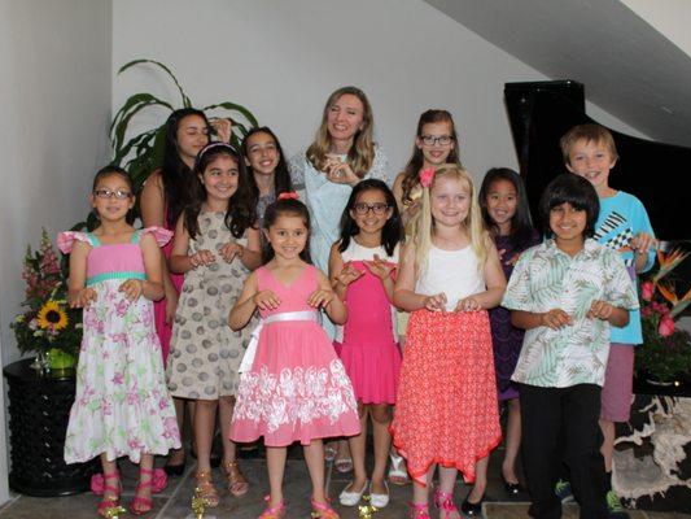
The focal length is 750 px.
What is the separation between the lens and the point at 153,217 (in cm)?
318

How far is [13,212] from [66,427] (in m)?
0.95

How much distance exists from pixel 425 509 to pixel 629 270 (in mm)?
1121

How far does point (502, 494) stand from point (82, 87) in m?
3.19

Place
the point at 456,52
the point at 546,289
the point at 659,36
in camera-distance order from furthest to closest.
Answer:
1. the point at 456,52
2. the point at 659,36
3. the point at 546,289

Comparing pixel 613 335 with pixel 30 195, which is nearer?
pixel 613 335

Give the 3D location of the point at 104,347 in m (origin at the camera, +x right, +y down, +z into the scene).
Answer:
(-0.88, 0.32, 2.74)

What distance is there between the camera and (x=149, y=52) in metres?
4.90

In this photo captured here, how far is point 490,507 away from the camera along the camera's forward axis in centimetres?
284

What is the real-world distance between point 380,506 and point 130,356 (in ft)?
3.58

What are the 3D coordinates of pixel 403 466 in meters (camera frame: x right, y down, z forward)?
(0.24, 0.86, 3.10)

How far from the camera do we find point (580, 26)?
3527mm

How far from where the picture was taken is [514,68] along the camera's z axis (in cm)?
485

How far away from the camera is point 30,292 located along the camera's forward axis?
3.02 meters

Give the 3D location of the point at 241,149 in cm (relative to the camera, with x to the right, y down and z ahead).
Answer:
(-47, -49, 337)

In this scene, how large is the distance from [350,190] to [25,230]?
1.45 metres

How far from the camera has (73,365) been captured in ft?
9.87

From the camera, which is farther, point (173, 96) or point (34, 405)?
point (173, 96)

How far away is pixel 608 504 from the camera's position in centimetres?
274

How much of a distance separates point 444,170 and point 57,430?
5.87 feet

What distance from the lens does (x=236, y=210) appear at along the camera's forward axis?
2.93 metres

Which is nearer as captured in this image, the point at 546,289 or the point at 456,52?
the point at 546,289

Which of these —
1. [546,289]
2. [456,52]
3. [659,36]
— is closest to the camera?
[546,289]
